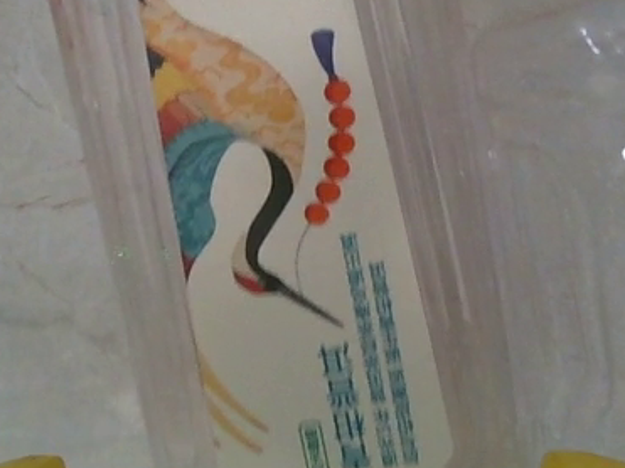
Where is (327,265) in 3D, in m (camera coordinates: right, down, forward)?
(0.002, 0.004, 0.084)

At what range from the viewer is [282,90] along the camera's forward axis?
0.081 m

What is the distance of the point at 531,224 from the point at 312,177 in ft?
0.243

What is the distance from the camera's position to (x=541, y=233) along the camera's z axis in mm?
140

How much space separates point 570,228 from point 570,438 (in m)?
0.047

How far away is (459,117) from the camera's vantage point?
0.454 ft

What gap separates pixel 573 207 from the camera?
13.9cm

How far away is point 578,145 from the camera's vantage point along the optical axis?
0.137 m

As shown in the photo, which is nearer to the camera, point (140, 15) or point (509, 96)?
point (140, 15)

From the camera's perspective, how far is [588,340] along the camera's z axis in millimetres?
143

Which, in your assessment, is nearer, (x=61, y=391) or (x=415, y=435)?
(x=415, y=435)

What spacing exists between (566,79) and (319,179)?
78mm

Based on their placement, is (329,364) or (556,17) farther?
(556,17)

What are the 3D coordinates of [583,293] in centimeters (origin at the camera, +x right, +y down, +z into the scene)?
(5.7, 1.3, 14.2)

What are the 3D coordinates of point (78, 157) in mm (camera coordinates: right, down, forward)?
(-52, -17, 144)

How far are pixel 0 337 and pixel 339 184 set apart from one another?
0.107 m

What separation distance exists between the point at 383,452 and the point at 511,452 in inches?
2.80

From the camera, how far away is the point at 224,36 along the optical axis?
0.266ft

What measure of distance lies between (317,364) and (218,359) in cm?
1.3

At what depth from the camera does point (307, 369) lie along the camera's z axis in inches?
3.41

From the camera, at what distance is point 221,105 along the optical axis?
82 mm
